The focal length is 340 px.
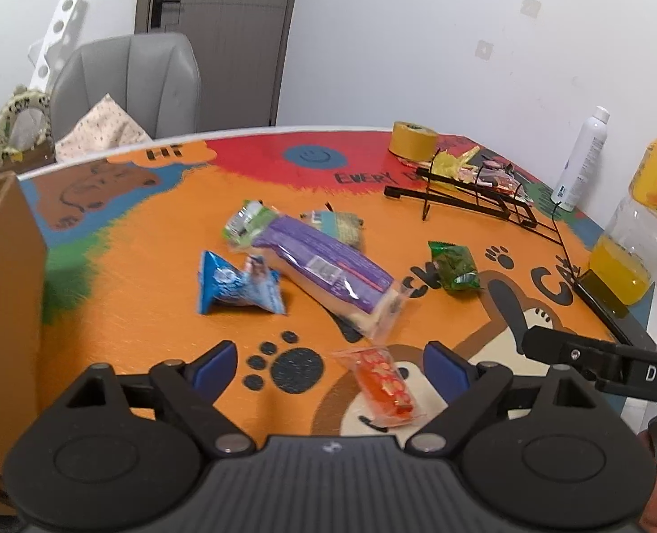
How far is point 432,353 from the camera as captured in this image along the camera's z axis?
0.132 metres

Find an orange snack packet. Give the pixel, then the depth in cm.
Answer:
(386, 386), 18.4 cm

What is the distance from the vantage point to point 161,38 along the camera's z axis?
2.428 ft

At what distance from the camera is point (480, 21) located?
683 millimetres

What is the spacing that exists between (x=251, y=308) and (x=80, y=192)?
28.5cm

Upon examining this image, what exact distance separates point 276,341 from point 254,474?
6.95 inches

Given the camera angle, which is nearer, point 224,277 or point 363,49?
point 224,277

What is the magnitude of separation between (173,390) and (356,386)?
14.9cm

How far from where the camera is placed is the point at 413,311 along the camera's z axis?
0.881 ft

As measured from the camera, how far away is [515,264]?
0.357m

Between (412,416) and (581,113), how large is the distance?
0.785 metres

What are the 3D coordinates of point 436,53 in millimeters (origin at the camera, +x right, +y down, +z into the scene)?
(337, -671, 860)

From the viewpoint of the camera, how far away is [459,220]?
40.7 cm

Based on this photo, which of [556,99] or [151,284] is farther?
[556,99]

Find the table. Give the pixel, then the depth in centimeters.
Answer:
[155, 325], 21.3 centimeters

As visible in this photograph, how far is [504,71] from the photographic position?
27.19 inches

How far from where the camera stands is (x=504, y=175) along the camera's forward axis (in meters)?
0.523

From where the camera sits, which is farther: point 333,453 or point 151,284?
point 151,284

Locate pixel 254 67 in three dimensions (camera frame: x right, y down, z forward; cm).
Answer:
(-43.2, -116.3, 167.7)
